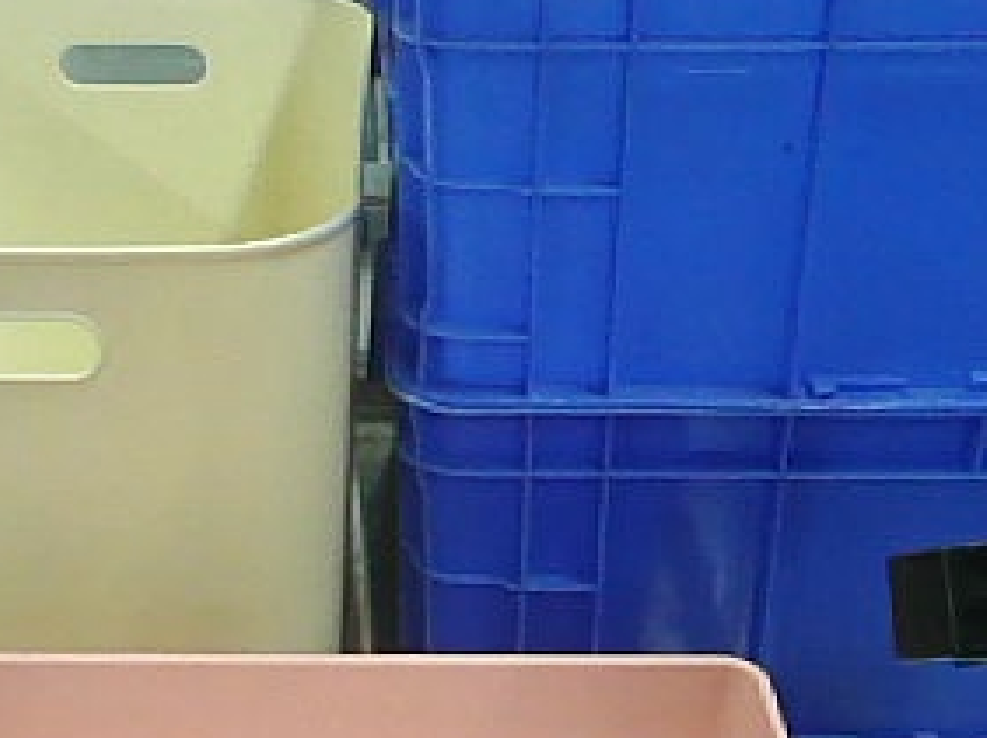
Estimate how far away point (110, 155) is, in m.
0.92
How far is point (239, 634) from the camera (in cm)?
63.9
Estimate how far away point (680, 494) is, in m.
0.64
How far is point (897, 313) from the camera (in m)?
0.60
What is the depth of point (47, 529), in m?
0.61
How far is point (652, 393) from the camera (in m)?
0.61
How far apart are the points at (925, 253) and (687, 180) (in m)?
0.09
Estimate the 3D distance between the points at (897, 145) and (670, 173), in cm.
7.7
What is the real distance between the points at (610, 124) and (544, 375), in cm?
9.3
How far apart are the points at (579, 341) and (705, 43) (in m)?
0.11
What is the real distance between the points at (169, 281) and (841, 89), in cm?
23.0
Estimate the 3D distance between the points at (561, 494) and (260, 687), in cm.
13.6
